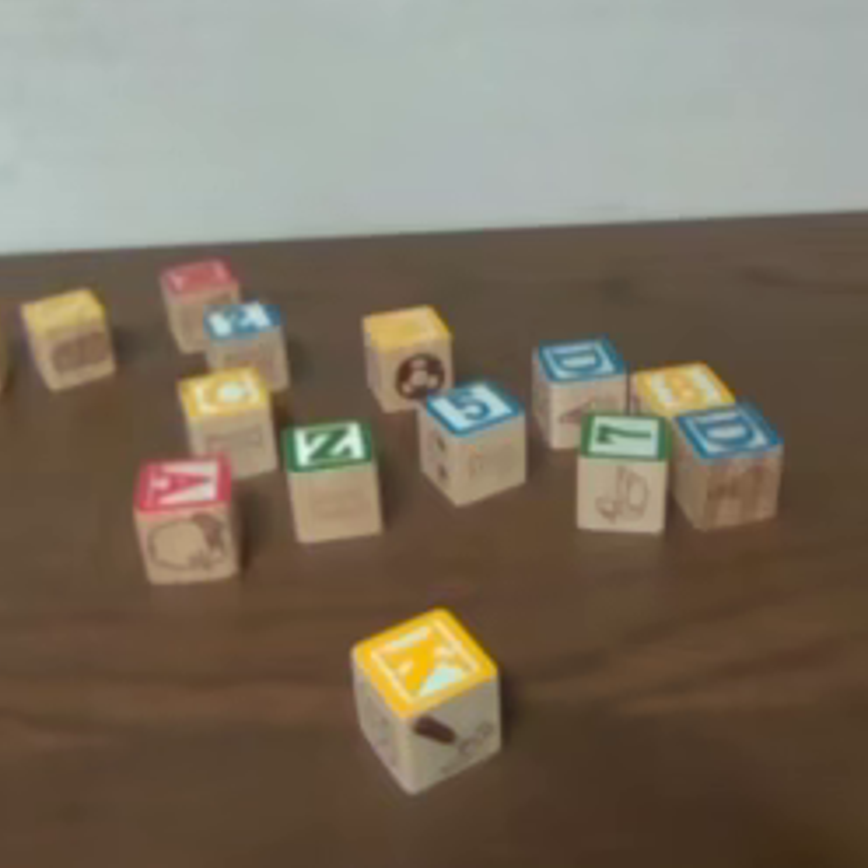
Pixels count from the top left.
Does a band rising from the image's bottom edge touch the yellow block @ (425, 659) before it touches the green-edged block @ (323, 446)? yes
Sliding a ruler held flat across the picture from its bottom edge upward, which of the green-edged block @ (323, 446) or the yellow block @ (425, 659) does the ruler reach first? the yellow block
